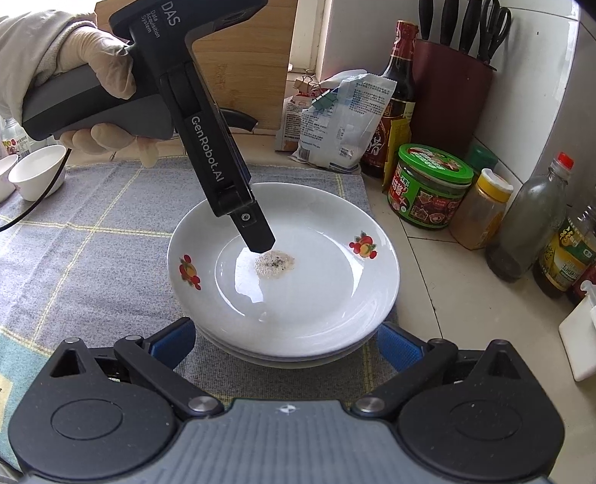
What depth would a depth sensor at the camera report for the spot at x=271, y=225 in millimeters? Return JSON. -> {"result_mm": 247}
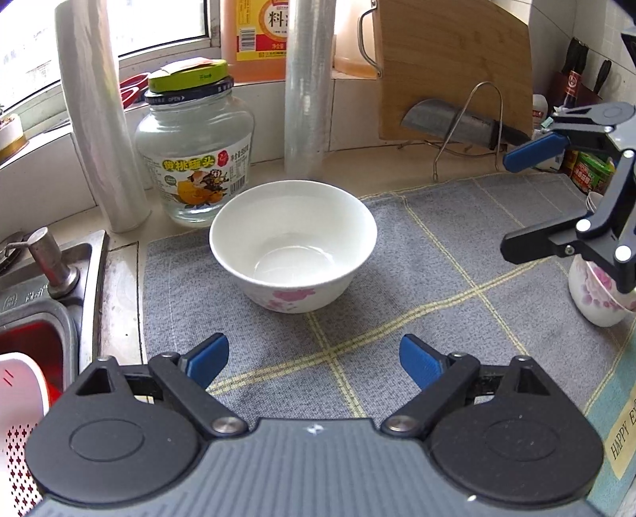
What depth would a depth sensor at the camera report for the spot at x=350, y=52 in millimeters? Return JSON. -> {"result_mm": 331}
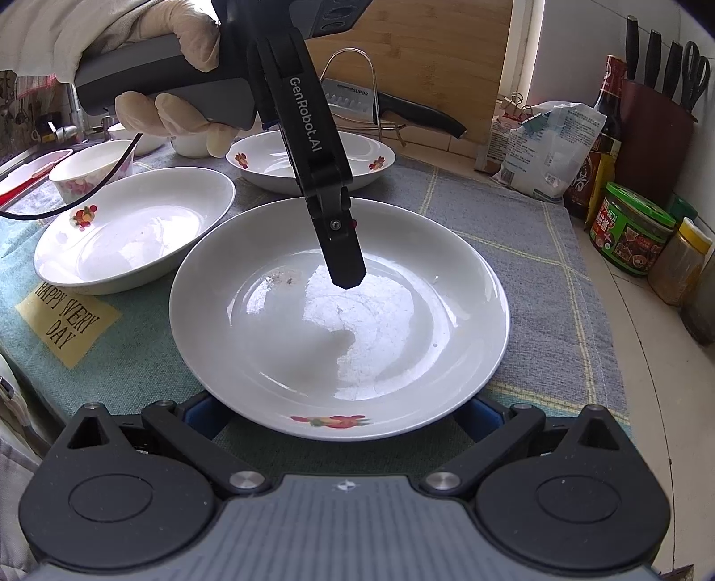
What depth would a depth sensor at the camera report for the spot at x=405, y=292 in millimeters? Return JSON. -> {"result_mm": 185}
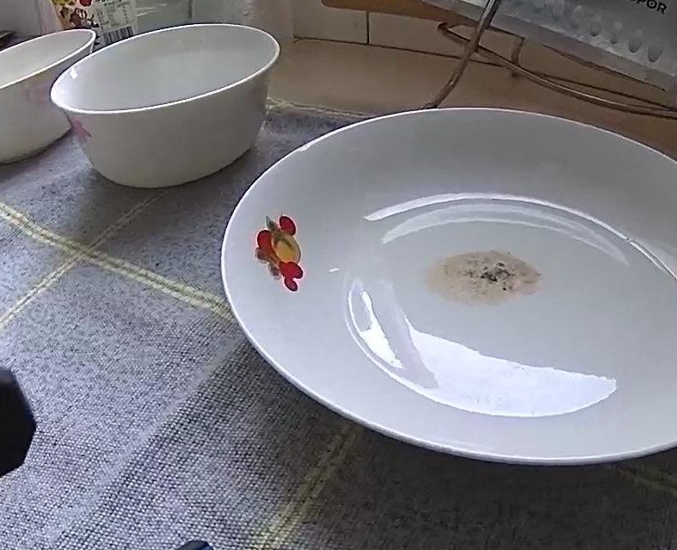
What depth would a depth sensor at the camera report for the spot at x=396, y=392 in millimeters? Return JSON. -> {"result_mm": 170}
